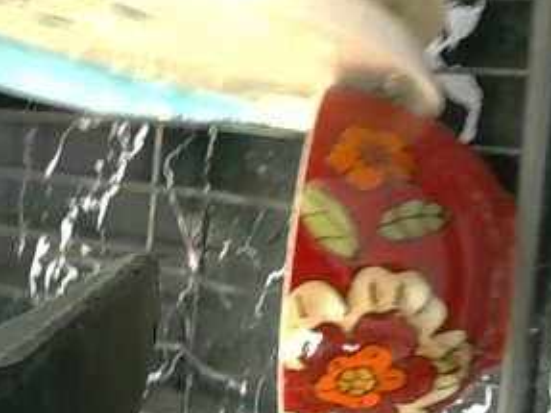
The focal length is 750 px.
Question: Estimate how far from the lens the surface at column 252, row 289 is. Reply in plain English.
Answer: Relative to the camera, the surface at column 252, row 289 sits at a depth of 36.2 centimeters.

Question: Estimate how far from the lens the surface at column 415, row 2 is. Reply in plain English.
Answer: Relative to the camera, the surface at column 415, row 2 sits at a depth of 21.6 centimeters.

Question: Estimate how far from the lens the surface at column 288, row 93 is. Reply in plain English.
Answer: Relative to the camera, the surface at column 288, row 93 sits at a depth of 25.3 centimeters.

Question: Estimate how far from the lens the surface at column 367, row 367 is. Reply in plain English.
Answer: Relative to the camera, the surface at column 367, row 367 sits at a depth of 20.4 centimeters.

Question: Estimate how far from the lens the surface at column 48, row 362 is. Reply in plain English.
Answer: Relative to the camera, the surface at column 48, row 362 sits at a depth of 10.7 centimeters.

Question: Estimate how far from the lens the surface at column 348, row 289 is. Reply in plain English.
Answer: Relative to the camera, the surface at column 348, row 289 sits at a depth of 19.7 centimeters.

